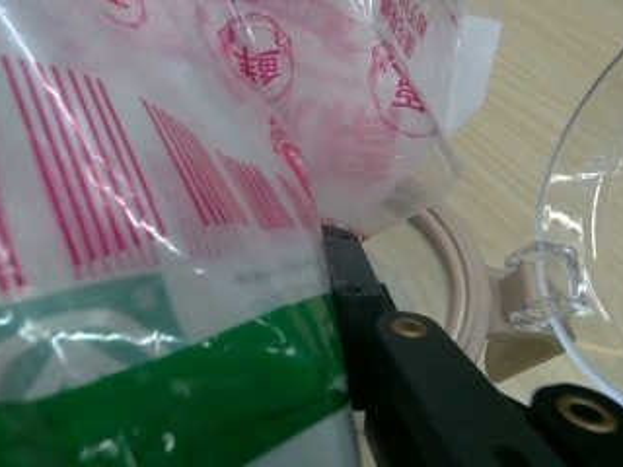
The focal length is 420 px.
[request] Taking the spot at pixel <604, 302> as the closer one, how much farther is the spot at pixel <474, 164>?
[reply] It's 37 millimeters deeper.
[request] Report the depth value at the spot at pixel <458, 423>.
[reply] Its depth is about 53 millimeters.
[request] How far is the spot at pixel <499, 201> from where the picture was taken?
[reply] Maybe 245 millimeters.
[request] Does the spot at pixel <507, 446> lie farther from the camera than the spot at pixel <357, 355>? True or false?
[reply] False
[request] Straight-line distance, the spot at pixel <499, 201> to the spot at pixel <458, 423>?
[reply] Straight line: 214 millimeters.
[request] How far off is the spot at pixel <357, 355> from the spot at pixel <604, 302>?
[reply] The distance is about 197 millimeters.
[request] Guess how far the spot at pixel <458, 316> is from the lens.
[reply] 103 millimeters or so.
